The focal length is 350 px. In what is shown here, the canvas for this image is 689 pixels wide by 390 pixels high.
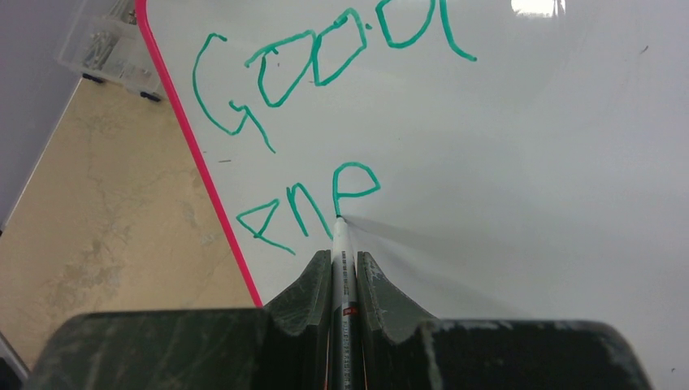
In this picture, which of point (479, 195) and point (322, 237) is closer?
point (479, 195)

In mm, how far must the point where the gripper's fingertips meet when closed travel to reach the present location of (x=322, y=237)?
59

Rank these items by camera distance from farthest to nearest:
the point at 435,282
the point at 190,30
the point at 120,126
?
the point at 120,126, the point at 435,282, the point at 190,30

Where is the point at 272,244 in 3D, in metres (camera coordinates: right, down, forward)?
(-0.048, 0.027, 0.216)

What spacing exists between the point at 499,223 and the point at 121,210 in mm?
411

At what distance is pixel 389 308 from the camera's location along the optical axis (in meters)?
0.09

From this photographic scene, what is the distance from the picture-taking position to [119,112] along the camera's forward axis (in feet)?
1.44

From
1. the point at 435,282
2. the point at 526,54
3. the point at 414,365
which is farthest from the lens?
the point at 435,282

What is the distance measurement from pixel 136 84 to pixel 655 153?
45.7cm

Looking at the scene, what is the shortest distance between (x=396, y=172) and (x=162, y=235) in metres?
0.31

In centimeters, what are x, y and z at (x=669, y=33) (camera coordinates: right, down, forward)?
(11.8, -6.2, 12.9)

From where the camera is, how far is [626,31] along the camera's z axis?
13.1cm

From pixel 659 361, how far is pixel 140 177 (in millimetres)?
474

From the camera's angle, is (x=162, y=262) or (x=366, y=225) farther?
(x=162, y=262)

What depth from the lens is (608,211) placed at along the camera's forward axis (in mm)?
159

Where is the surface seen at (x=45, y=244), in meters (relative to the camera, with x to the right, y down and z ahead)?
(-0.390, 0.056, 0.443)

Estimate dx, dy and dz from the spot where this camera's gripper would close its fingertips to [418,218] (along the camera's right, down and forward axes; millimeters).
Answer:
(37, -16, 37)

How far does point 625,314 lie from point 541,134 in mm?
104

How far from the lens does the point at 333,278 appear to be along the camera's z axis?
126 millimetres

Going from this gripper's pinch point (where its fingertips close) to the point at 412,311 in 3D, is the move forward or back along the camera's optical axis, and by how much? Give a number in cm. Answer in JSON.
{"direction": "back", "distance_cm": 6.5}

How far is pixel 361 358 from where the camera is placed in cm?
9.6

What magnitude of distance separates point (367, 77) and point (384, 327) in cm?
11.9

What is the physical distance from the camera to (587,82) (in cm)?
14.1

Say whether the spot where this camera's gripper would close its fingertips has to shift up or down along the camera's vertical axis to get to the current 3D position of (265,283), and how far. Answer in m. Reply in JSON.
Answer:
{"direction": "down", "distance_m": 0.029}

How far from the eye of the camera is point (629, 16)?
0.430 feet

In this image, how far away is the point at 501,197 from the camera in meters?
0.17

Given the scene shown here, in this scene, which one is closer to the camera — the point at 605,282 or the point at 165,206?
the point at 605,282
